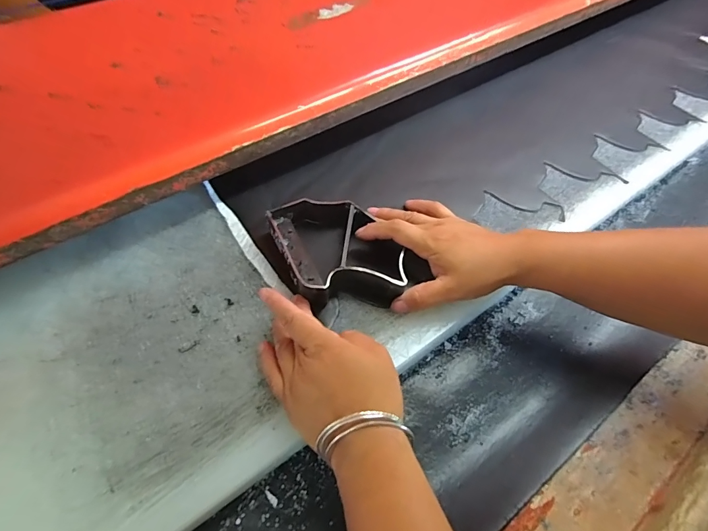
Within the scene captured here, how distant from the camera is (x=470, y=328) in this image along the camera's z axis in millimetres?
398

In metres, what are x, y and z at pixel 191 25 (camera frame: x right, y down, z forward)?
(-0.132, -0.196, 0.313)

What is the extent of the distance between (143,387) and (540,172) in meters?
0.497

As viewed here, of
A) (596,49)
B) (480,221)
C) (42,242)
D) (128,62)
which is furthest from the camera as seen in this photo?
(596,49)

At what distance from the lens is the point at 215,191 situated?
0.439m

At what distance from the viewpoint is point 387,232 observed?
367mm

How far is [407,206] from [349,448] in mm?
267

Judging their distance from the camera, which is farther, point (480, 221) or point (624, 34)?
point (624, 34)

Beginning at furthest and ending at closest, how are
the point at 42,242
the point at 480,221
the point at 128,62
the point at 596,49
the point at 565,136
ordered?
the point at 596,49 > the point at 565,136 > the point at 480,221 > the point at 42,242 > the point at 128,62

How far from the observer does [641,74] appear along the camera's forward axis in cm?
61.9

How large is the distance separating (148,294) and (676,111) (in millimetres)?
750

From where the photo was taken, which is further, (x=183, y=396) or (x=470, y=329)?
(x=470, y=329)

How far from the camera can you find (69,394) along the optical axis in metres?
0.312

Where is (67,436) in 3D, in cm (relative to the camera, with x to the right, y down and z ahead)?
(-22.0, 13.1, 29.5)

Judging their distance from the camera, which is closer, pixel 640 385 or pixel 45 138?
pixel 45 138

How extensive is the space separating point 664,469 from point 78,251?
566 mm

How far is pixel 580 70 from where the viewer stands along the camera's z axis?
631 mm

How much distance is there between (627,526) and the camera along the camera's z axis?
0.290m

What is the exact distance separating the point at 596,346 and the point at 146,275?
454mm

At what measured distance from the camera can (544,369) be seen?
37.2 cm

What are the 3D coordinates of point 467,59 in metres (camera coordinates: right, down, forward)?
(0.153, -0.278, 0.520)

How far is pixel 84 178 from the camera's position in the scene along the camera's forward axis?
13.37 inches

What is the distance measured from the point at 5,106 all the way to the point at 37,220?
9.7cm
